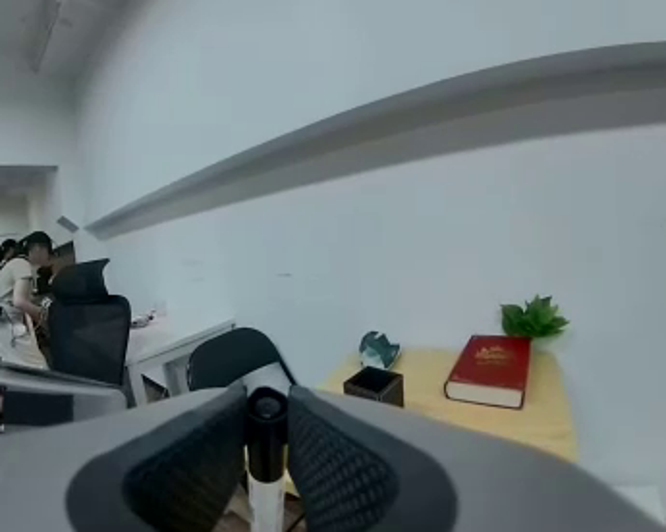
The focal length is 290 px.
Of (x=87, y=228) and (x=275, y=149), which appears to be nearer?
(x=275, y=149)

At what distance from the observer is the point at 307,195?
42.86 inches

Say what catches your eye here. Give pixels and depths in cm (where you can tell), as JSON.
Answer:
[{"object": "pen holder", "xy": [371, 386]}, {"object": "white marker", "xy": [265, 509], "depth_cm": 11.9}]

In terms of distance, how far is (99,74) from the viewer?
163.0 centimetres

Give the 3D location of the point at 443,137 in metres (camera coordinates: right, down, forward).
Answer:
(0.340, -0.374, 0.827)

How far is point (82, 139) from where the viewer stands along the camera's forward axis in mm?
1957

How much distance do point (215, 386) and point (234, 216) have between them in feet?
2.494

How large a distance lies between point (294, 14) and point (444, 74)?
0.575m

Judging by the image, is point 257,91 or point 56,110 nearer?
point 257,91

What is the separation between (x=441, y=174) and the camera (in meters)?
0.853

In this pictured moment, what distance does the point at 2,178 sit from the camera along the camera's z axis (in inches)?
103.15

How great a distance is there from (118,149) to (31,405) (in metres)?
2.118

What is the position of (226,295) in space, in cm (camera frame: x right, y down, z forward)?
(-53.7, 16.0, 142.0)

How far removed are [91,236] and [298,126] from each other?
2684mm

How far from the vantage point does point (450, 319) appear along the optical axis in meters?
0.920

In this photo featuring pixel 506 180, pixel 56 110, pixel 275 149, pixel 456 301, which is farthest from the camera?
pixel 56 110

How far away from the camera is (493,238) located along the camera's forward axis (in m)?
0.821

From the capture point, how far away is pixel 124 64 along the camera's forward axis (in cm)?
138.7
